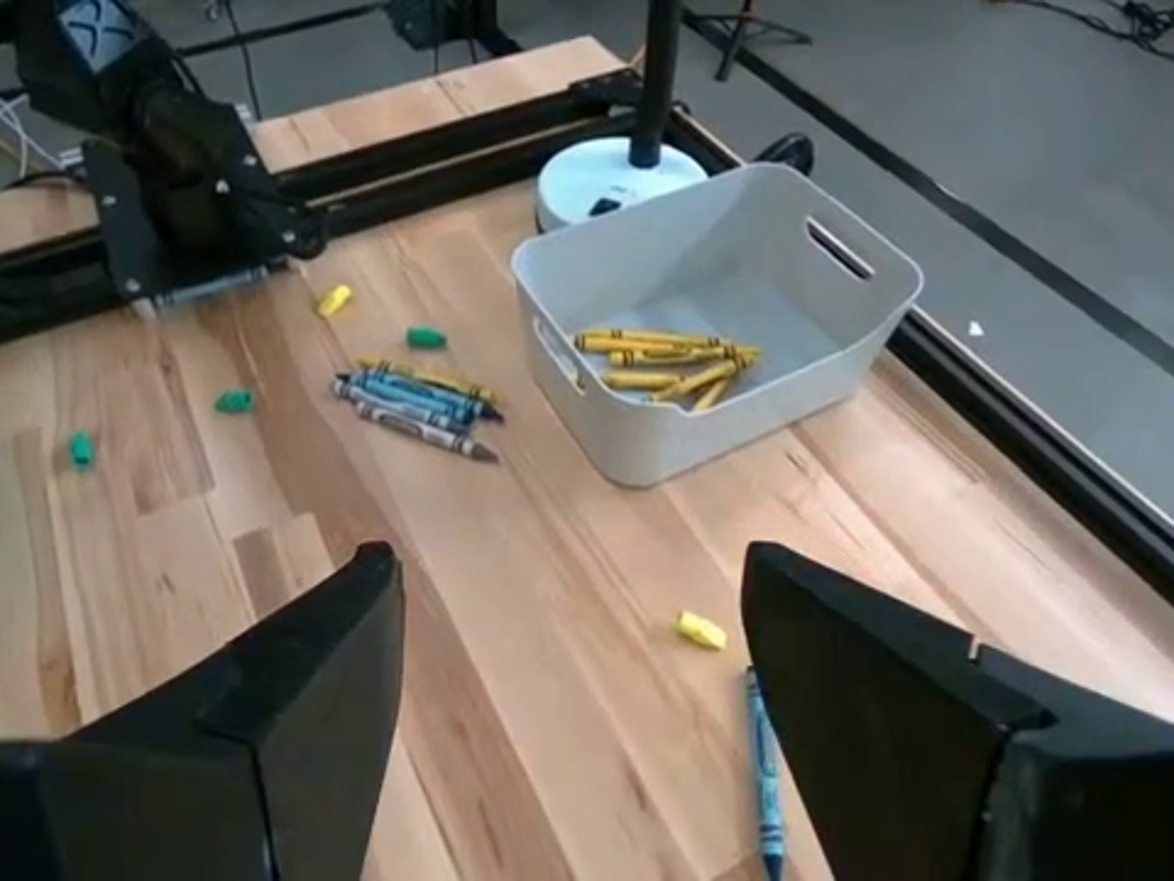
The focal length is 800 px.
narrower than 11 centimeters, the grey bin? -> nope
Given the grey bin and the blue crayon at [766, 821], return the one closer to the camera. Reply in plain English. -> The blue crayon is nearer the lens.
